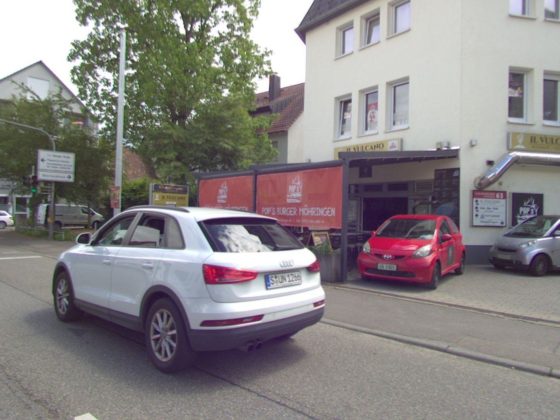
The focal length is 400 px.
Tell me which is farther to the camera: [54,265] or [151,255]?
[151,255]

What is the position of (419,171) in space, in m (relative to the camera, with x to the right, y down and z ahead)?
(4.50, -1.23, 12.80)

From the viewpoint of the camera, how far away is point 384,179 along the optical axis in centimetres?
1385

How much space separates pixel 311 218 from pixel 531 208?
23.9 ft

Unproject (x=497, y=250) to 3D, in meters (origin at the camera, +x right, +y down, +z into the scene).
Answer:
(5.83, 1.04, 10.64)

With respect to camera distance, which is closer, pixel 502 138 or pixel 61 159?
pixel 502 138

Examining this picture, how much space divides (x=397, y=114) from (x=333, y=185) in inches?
248

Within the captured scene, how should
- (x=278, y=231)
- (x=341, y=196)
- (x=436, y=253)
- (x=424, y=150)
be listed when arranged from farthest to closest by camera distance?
(x=424, y=150)
(x=341, y=196)
(x=436, y=253)
(x=278, y=231)

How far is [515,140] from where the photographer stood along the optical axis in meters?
11.9

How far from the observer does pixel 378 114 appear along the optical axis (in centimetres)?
1448

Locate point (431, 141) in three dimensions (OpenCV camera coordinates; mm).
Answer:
(4795, -2103, 12493)

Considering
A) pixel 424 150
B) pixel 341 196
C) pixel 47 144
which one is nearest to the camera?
pixel 341 196

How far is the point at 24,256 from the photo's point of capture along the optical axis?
13504 millimetres

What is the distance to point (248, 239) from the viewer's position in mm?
5225

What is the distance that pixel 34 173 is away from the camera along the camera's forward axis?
68.6 feet

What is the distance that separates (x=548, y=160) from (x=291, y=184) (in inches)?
307

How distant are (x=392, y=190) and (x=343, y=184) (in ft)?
18.7

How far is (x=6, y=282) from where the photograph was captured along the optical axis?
27.6 feet

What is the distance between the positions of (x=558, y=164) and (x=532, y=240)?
3.65 metres

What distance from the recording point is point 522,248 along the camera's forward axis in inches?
396

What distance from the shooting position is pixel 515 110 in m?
12.4

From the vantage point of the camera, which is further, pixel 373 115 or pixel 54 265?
pixel 373 115

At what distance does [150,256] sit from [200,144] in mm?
6980
